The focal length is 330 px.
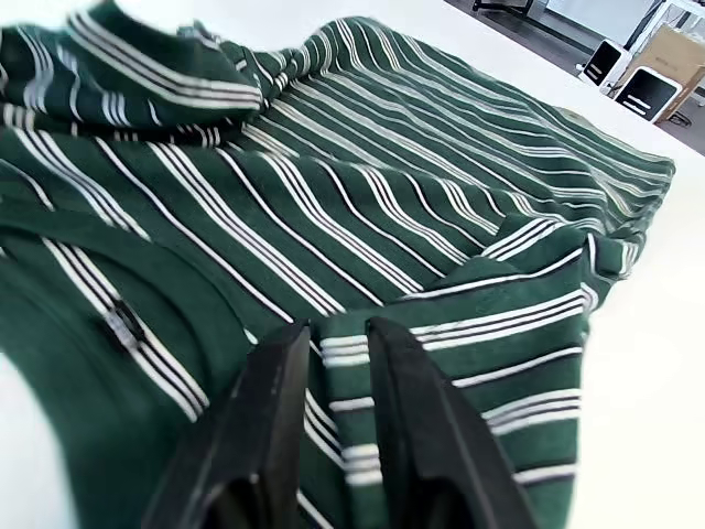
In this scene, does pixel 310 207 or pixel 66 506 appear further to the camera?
pixel 310 207

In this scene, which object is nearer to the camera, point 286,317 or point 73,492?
point 73,492

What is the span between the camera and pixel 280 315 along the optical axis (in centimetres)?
13.3

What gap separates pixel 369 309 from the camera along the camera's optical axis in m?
0.137

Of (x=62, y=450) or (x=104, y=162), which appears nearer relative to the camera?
(x=62, y=450)

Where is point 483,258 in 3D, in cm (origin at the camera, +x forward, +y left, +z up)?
(15.8, -6.3, 1.3)

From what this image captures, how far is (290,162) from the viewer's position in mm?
163

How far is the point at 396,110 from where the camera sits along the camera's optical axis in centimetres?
26.2

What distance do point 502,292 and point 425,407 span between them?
96mm

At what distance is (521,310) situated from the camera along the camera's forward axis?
0.453ft

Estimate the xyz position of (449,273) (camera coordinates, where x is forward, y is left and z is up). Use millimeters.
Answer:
(156, -47, 6)

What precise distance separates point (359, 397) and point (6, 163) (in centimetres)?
16.5

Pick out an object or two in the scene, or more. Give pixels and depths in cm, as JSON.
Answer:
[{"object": "sleeve hem", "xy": [463, 332], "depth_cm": 13.2}]

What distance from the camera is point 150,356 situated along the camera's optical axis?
114 millimetres

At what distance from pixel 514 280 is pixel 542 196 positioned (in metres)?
0.120

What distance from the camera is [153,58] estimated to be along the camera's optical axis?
139 mm

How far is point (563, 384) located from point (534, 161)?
0.647 ft

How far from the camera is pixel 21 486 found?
90mm
